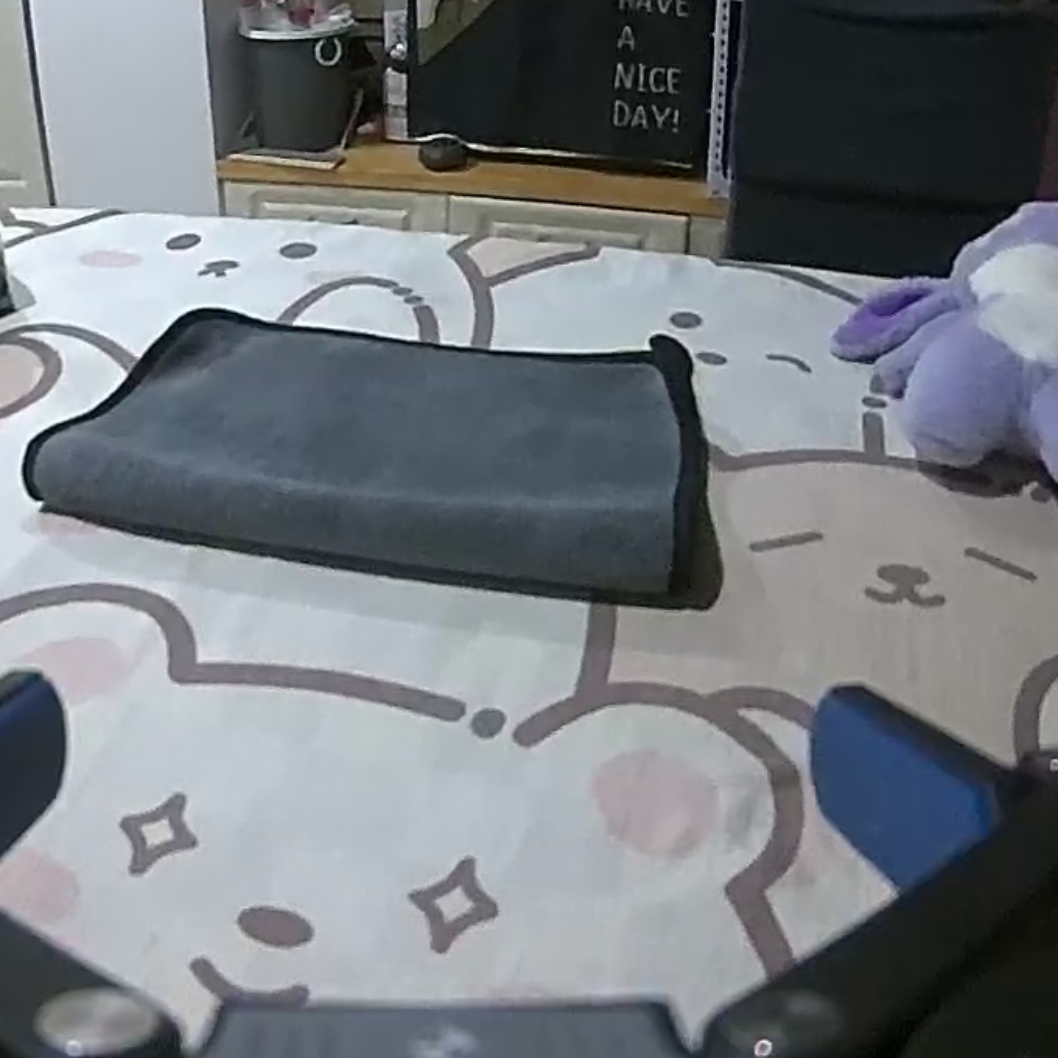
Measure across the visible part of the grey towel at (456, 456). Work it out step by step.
True size ≈ 30.7 cm
Edge pixels: (46, 431), (706, 472)
Size in the image = √((706 − 46)² + (472 − 431)²) = 661 px
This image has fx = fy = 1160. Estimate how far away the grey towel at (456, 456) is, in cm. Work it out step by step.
Distance from the camera = focal length × true size / size in the image = 1160 × 30.7 / 661 = 53.9 cm
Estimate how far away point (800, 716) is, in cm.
40.4
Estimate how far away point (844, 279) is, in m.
0.717
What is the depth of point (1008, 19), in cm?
113.7
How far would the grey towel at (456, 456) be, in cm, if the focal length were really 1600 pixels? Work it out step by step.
Distance from the camera = focal length × true size / size in the image = 1600 × 30.7 / 661 = 74.3 cm
